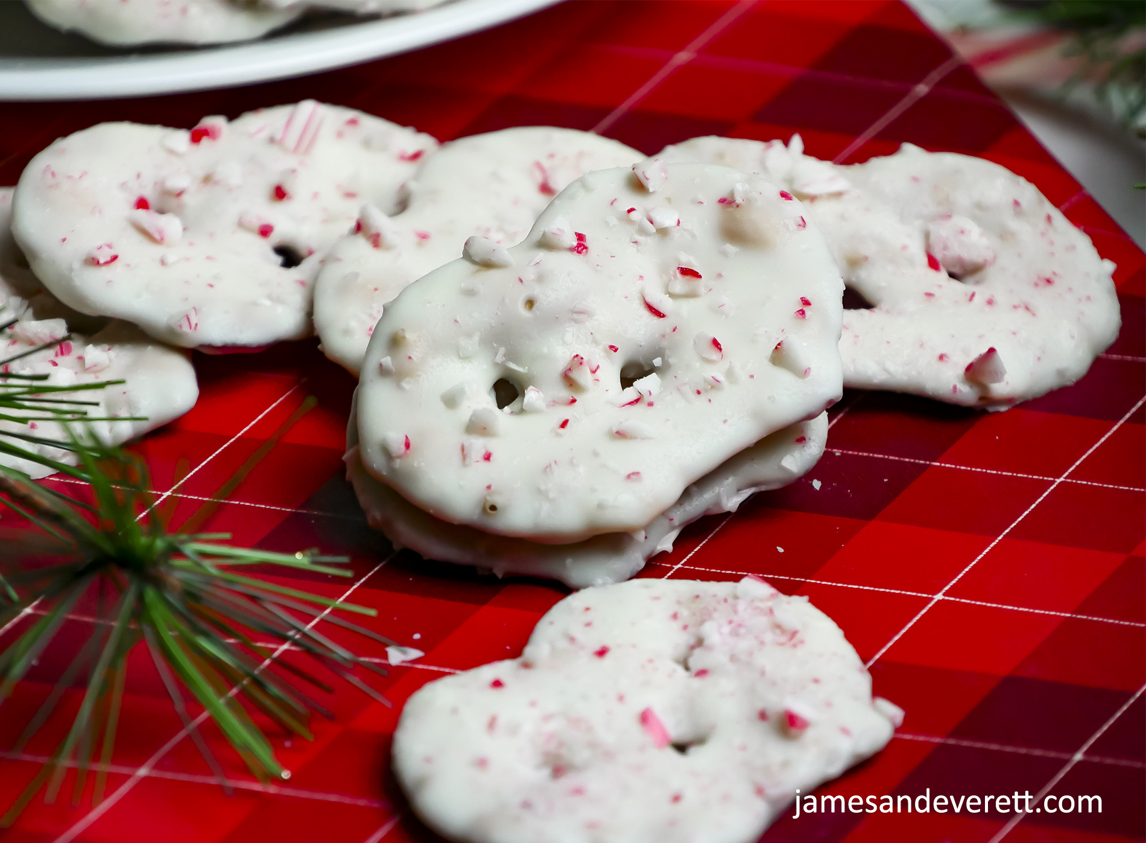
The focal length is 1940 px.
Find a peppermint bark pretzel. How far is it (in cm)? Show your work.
Location: (598, 330)
Opposite edges: (365, 461), (829, 254)
Size in pixels = √((829 − 365)² + (461 − 254)²) = 508 px
True size ≈ 5.5 cm
Distance from the camera = focal length × true size / size in pixels = 1940 × 5.5 / 508 = 21.0 cm
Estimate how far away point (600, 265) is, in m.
0.21
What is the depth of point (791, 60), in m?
0.28
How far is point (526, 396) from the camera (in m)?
0.21
